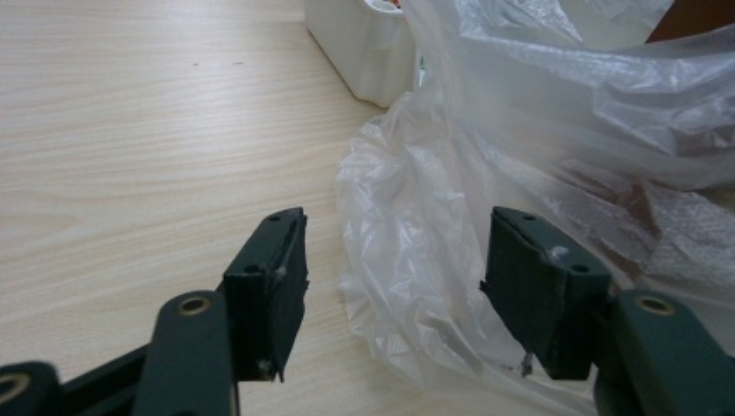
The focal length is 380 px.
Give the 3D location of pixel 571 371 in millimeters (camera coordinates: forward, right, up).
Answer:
(70, 39, -31)

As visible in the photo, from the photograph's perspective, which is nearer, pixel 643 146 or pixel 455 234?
pixel 643 146

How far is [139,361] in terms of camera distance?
0.06m

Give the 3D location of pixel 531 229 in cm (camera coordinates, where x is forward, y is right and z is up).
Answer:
(8.4, 3.7, -0.5)

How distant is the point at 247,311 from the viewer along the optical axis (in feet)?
0.23

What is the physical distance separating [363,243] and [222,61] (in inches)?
9.03

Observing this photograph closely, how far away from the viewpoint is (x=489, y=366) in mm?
141

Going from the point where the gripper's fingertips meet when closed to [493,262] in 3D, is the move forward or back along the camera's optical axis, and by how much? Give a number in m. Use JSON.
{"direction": "back", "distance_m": 0.021}

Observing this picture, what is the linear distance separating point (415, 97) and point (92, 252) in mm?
179

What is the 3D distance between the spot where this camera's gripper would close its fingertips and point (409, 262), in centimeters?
6.2

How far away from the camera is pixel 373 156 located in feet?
0.72

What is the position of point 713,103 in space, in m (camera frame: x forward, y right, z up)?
(0.076, 0.071, 0.021)

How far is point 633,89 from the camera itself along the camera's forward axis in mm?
80

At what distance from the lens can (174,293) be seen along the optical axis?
0.17 meters

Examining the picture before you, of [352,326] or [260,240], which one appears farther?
[352,326]

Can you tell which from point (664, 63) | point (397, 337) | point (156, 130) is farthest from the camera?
point (156, 130)

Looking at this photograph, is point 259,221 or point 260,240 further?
point 259,221

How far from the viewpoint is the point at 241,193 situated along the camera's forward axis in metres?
0.22

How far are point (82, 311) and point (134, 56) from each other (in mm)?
226

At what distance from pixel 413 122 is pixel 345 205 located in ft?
0.19

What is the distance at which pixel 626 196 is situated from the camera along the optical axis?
9.1 centimetres

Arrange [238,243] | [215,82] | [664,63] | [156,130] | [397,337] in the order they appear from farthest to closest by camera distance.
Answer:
[215,82]
[156,130]
[238,243]
[397,337]
[664,63]

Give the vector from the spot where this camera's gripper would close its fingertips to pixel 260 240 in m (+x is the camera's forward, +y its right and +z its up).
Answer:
(-0.027, -0.034, -0.001)

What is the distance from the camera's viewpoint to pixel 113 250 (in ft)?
0.59

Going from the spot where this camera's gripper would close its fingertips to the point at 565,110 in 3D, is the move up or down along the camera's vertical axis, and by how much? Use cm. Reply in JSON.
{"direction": "up", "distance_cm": 2.9}

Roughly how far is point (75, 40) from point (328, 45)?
0.667ft

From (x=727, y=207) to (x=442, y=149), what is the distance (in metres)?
0.12
